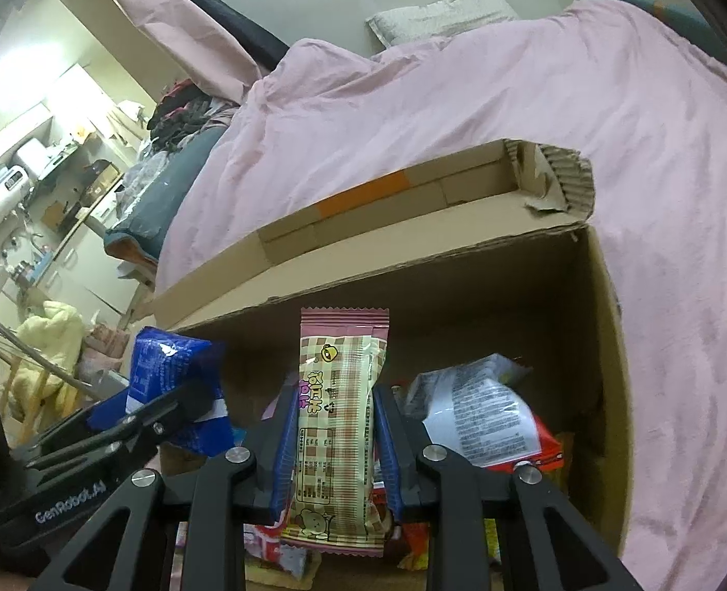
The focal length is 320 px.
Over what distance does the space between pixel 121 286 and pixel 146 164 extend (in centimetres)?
192.8

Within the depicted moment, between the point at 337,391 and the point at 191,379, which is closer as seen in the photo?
the point at 337,391

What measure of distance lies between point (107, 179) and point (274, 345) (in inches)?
117.54

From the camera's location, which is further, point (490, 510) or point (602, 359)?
point (602, 359)

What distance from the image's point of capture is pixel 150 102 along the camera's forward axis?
213.7cm

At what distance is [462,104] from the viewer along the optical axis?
485 mm

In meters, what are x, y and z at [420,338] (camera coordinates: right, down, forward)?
(0.041, 0.030, 0.225)

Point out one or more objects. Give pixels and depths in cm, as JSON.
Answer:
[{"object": "checked wafer packet", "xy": [341, 384], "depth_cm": 11.2}, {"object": "white-backed packet", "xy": [476, 414], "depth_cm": 12.4}]

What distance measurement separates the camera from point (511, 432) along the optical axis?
11.3 cm

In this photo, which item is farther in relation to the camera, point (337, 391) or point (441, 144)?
point (441, 144)

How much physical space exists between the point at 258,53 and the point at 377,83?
488mm

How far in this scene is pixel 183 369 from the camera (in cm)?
13.7

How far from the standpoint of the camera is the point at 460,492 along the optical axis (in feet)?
0.200

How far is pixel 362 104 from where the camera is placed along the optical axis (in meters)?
0.678

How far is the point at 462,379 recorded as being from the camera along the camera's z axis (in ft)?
0.465

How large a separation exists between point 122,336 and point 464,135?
236.6 centimetres

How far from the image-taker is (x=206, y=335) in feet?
0.674

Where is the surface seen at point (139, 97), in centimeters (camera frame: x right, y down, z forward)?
(-207.1, -196.5, 204.1)
